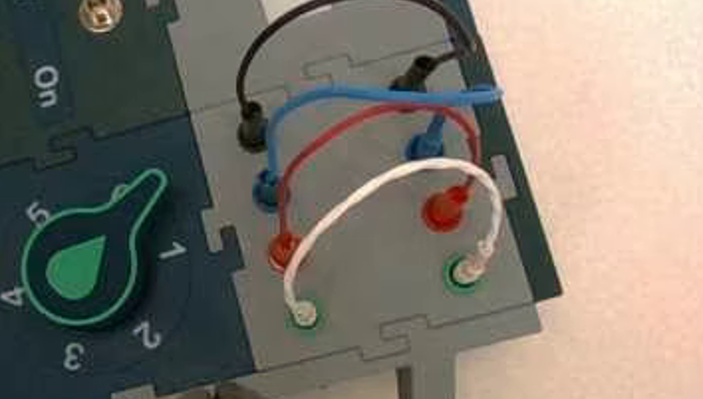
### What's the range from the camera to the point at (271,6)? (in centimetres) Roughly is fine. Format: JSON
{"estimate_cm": 33}

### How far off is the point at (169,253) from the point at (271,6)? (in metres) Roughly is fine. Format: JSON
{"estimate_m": 0.10}

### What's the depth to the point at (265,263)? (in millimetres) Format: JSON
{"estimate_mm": 304}

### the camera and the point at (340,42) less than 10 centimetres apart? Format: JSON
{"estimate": false}

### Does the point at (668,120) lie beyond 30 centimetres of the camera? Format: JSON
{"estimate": true}

